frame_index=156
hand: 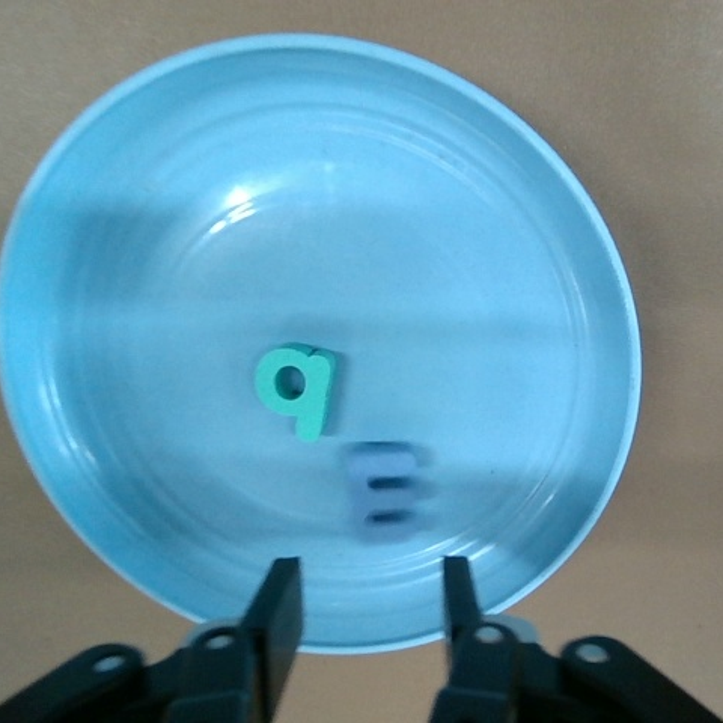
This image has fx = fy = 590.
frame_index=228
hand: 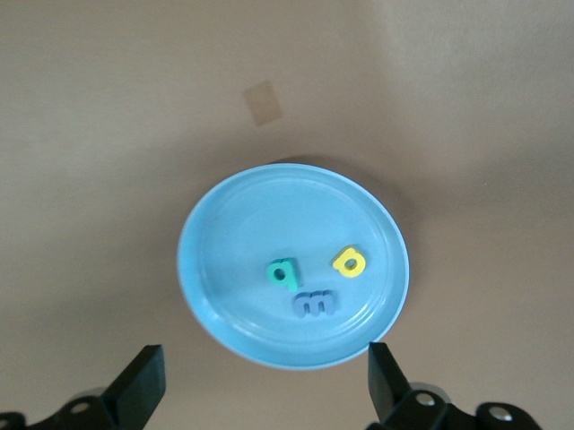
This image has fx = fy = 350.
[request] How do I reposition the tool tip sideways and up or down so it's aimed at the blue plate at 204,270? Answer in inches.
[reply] 2.7 inches left and 0.1 inches up, roughly.
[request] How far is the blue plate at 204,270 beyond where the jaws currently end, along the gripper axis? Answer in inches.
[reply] The blue plate at 204,270: 6.1 inches.
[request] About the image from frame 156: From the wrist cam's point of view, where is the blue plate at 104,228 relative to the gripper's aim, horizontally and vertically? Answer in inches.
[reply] That's 3.3 inches left and 4.1 inches up.
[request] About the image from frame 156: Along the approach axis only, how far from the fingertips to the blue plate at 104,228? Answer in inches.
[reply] 0.9 inches forward.
